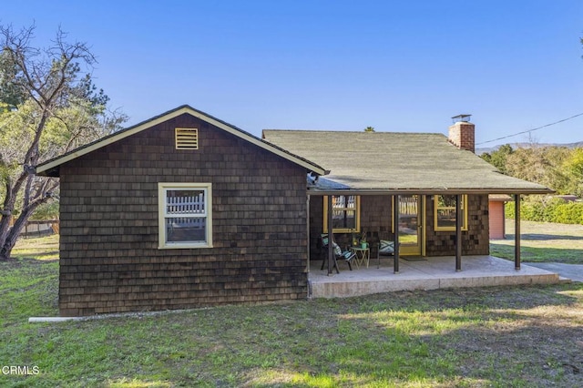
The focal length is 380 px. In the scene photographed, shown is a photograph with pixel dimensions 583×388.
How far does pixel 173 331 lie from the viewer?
553 cm

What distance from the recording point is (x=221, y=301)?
6.90 m

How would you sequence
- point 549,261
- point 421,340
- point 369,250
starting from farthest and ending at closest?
1. point 549,261
2. point 369,250
3. point 421,340

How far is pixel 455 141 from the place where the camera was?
12133 mm

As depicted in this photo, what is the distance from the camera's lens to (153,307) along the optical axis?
21.9 feet

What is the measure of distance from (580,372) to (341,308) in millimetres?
3404

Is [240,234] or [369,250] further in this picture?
[369,250]

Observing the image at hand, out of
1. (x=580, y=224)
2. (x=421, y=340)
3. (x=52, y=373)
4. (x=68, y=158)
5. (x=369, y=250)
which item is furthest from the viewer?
(x=580, y=224)

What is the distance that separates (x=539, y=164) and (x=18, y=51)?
38.7m

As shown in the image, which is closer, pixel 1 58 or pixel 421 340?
pixel 421 340

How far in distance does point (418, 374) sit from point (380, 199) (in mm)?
6334

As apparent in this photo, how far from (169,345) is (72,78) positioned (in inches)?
488

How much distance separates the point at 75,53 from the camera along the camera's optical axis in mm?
12539

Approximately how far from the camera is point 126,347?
16.2 ft

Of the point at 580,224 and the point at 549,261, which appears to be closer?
the point at 549,261

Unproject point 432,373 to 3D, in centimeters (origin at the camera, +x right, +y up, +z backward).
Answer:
(150, -192, -405)

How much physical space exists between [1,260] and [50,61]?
727 centimetres

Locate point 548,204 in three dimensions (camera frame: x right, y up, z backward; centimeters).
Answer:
(1789, -73, -2636)

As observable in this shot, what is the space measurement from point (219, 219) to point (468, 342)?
4.38 meters

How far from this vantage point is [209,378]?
13.2 feet

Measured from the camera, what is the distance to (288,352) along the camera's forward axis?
473 cm

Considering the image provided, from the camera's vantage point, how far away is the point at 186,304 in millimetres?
6777

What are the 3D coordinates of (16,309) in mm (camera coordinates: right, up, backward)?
(-5069, -2127, -7000)
